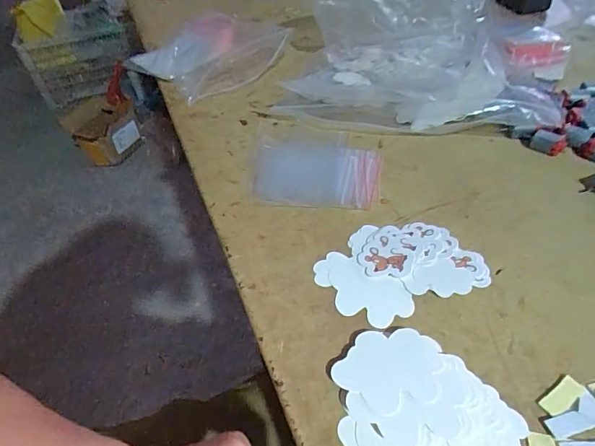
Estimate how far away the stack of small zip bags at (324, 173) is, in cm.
40.4
